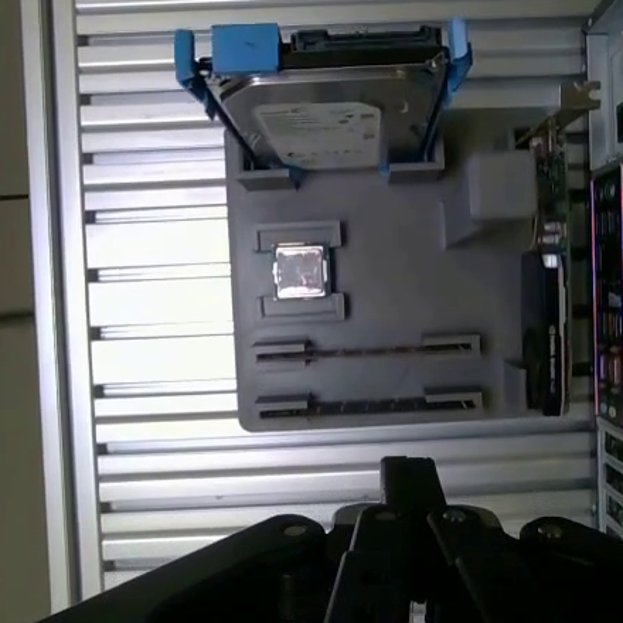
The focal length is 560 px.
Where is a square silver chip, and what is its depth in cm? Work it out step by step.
Position in the image: (300, 264)
Endpoints: (273, 271), (327, 271)
Apparent size = 327 - 273 = 54 px
Real size ~ 3.4 cm
Distance = focal length * real size / apparent size = 560 * 3.4 / 54 = 35.3 cm
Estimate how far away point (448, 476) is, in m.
0.378
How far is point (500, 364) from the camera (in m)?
0.372
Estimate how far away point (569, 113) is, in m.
0.265
